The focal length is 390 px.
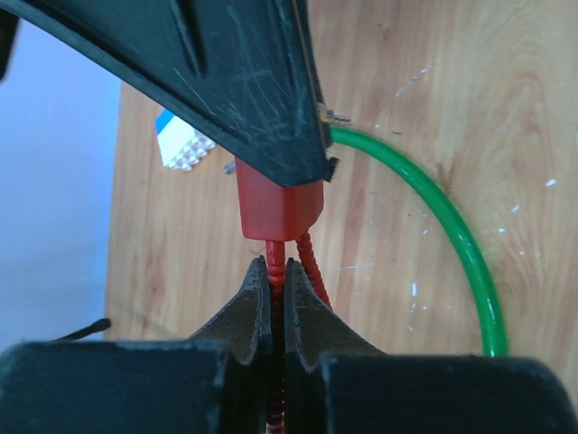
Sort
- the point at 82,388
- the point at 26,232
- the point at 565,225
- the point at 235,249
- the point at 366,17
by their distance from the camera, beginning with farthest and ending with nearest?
the point at 26,232, the point at 235,249, the point at 366,17, the point at 565,225, the point at 82,388

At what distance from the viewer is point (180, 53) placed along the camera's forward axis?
8.6cm

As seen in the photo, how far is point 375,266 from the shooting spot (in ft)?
0.913

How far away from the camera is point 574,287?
0.652 feet

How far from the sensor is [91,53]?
83mm

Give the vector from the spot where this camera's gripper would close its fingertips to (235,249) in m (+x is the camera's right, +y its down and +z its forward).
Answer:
(-0.050, 0.013, 0.238)

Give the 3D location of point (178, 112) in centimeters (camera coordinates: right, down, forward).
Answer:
(-2.6, -2.4, 9.0)

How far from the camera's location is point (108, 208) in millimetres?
613

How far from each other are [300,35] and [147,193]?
469 millimetres

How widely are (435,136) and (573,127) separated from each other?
72 millimetres

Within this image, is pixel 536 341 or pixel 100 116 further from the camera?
pixel 100 116

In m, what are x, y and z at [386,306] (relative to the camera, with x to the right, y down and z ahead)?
(0.068, 0.063, 0.272)

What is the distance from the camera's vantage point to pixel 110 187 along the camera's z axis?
609 millimetres

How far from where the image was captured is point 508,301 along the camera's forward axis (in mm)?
219

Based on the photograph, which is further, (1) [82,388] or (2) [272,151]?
(2) [272,151]

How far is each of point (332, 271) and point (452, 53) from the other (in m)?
0.170

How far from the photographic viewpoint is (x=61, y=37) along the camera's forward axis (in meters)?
0.082

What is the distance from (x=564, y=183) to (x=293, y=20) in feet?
0.614

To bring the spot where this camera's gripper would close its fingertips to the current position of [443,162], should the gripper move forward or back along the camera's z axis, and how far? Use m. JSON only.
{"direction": "forward", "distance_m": 0.097}

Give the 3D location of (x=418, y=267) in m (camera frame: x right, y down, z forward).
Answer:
(0.085, 0.033, 0.256)

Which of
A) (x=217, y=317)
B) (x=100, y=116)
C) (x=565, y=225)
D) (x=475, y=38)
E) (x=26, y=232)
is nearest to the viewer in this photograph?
(x=217, y=317)

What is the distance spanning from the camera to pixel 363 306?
0.285 metres

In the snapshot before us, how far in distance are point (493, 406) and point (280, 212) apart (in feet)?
0.251

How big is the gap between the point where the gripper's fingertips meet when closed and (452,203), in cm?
14.1

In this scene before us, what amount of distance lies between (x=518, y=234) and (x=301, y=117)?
0.182 m

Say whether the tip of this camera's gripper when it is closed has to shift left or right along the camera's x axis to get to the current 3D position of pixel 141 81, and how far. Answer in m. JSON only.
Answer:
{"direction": "left", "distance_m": 0.029}

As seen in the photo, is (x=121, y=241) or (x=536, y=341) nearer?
(x=536, y=341)
